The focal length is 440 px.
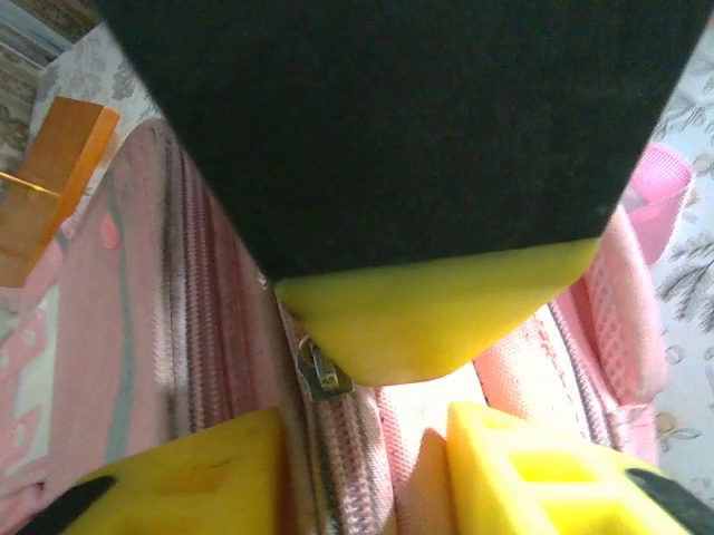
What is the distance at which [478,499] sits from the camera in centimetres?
7.0

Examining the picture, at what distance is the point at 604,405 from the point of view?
12.2 centimetres

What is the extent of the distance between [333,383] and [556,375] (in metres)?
0.072

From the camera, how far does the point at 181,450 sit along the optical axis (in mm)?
73

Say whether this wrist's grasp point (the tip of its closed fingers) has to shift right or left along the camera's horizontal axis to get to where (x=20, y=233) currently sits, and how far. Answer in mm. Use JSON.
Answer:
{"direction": "left", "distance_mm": 357}

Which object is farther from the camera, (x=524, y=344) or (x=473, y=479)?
(x=524, y=344)

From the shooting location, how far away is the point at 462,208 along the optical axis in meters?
0.039

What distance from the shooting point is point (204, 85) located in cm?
3.2

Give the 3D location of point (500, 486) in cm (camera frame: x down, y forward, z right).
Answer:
(3.1, 6.0, 2.0)

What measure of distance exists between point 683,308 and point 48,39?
2.557ft

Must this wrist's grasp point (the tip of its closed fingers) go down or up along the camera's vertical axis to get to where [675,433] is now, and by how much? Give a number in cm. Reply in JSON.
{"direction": "down", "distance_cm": 3.1}

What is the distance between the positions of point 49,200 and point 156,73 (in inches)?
20.14

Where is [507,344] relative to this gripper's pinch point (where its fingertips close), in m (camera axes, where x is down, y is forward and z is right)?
(-0.014, 0.022, 0.037)

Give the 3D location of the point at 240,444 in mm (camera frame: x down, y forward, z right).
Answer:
(30, 74, -21)

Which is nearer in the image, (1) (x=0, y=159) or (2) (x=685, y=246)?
(2) (x=685, y=246)

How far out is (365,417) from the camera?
78mm

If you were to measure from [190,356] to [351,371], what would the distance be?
5.2 centimetres

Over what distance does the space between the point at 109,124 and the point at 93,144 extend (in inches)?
1.06

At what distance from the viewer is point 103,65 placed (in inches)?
19.78

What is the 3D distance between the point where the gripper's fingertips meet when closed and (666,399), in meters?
0.149

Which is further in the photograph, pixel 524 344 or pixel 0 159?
pixel 0 159

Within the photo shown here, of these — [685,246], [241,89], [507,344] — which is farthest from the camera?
[685,246]

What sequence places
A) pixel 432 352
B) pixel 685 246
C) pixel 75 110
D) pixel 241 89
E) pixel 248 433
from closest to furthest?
pixel 241 89 < pixel 432 352 < pixel 248 433 < pixel 685 246 < pixel 75 110

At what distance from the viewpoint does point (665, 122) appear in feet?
0.668

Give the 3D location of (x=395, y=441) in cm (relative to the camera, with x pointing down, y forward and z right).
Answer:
(3.2, 8.0, 0.6)

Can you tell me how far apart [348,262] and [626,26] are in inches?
1.18

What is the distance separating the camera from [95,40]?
0.531 metres
